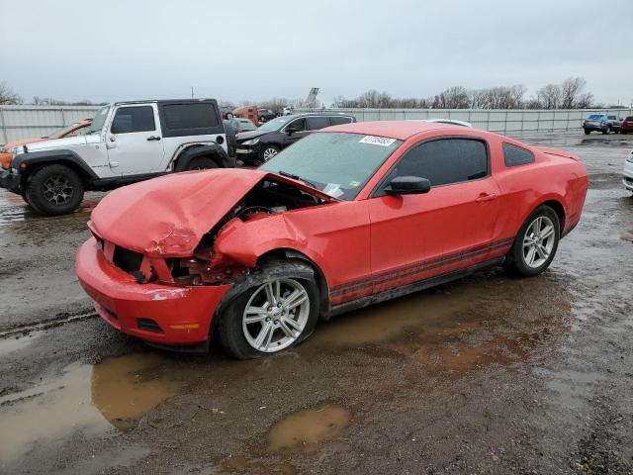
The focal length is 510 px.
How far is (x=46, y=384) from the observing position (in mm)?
3227

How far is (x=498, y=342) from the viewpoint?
383 cm

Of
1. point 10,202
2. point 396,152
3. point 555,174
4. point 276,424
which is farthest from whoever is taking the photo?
point 10,202

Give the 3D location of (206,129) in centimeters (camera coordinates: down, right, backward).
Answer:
(-209, -213, -984)

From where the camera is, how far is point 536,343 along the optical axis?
3.82 meters

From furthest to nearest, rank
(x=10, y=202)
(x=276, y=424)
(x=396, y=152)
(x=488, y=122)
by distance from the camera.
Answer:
(x=488, y=122)
(x=10, y=202)
(x=396, y=152)
(x=276, y=424)

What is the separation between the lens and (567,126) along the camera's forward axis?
44.7 meters

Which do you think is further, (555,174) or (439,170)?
(555,174)

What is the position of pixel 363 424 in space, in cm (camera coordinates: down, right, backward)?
(103, 26, -283)

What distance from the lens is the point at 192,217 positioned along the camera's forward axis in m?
3.32

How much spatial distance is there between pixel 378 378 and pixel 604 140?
3396 centimetres

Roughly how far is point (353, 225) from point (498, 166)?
186 centimetres

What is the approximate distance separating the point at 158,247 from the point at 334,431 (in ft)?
5.04

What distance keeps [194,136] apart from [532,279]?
676 cm

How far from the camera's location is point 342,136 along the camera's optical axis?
4.66 meters

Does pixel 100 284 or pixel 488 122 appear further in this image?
pixel 488 122

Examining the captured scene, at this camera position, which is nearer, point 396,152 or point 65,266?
point 396,152

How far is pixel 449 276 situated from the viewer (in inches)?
175

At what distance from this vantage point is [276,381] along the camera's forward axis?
10.7 ft

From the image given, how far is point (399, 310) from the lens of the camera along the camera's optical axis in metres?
4.39

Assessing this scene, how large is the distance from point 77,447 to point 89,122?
31.2 ft

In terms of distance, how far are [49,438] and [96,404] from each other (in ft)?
1.15

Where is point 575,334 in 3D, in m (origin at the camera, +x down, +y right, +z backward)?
(0.76, 2.01, -3.96)
